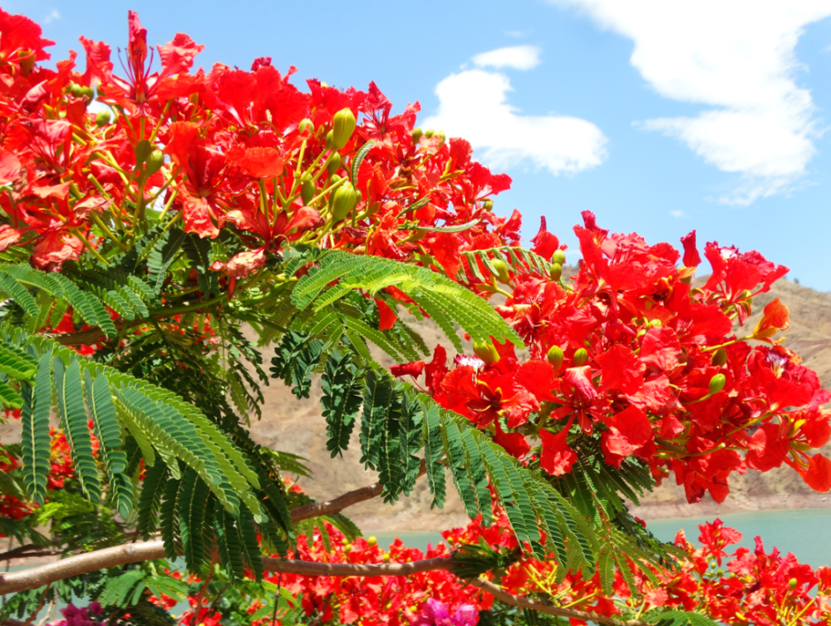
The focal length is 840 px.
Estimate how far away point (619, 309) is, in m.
0.654
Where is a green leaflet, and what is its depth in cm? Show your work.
Position in the image: (37, 430)
Opposite edges: (34, 500), (44, 353)
Apparent span = √((44 - 34)² + (500 - 353)²) = 147 px
True span ≈ 7.7 cm
Distance from the camera = focal length · true span / apparent span = 840 · 7.7 / 147 = 44.0 cm
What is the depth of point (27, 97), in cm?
59.0
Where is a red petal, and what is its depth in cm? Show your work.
Position in the image: (557, 452)
Opposite edges: (557, 475), (568, 421)
Apparent span = √((568 - 557)² + (475 - 421)²) = 55 px
True span ≈ 4.2 cm
Distance from the camera = focal length · true span / apparent span = 840 · 4.2 / 55 = 64.1 cm
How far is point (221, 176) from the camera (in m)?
0.584
